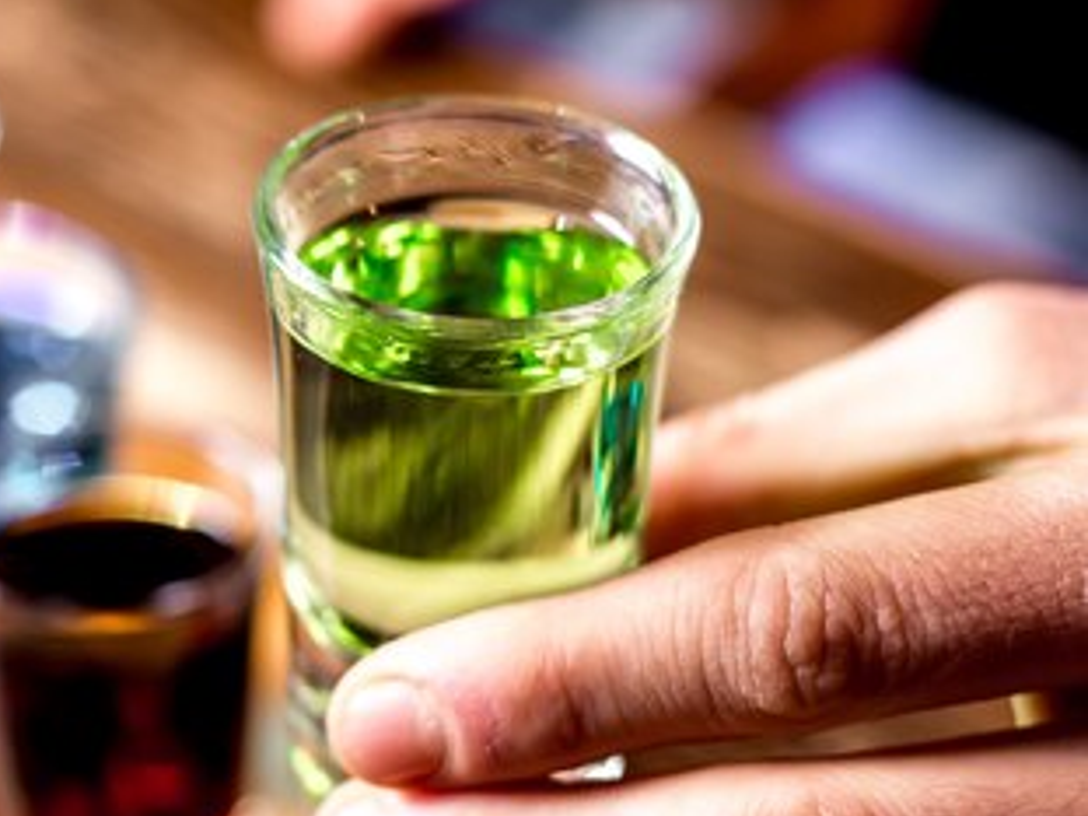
Length of the straight line joining the shot glass at (x=456, y=369) and the clear glass rim at (x=481, y=113) (millimetres)?
Answer:
33
If I drew a straight line from the point at (x=120, y=187) to the point at (x=988, y=674), how long would it be (millimetres)?
Answer:
299
Figure out whether the point at (x=120, y=187) or the point at (x=988, y=674) is nearer the camera.
Answer:
point at (x=988, y=674)
For this image, determine the depth of the shot glass at (x=456, y=369). [millimetres]
Answer:
363
Less than 500 mm between the lens and the clear glass rim at (x=481, y=113)?
Answer:
Yep
What is the distance between the camera and the point at (x=641, y=674) (millimetres)?
Answer:
366
What depth would a depth sensor at the camera report for the point at (x=383, y=211) (millimetres)?
Answer:
385
What is the true 3D distance from the point at (x=641, y=674) to the point at (x=383, y=211) (millimetres)?
Answer:
56
